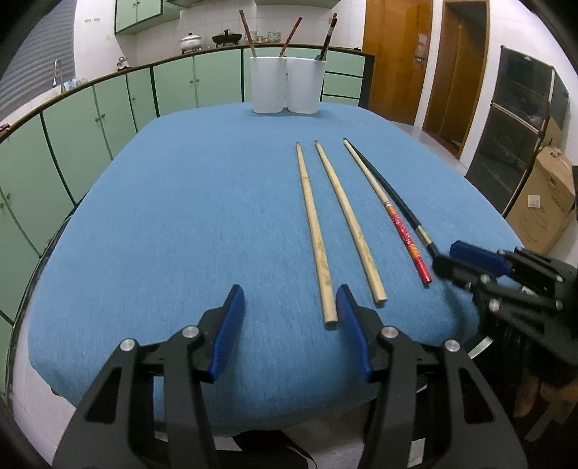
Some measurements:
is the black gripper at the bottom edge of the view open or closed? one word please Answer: open
In this picture, how far from the camera is the point at (407, 148)? No need to be exact. Answer: 315 millimeters
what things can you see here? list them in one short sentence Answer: there are thin sticks on a blue surface, two white containers with sticks in them, green cabinets, a cardboard box and black robot grippers.
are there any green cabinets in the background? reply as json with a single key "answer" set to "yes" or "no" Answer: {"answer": "yes"}
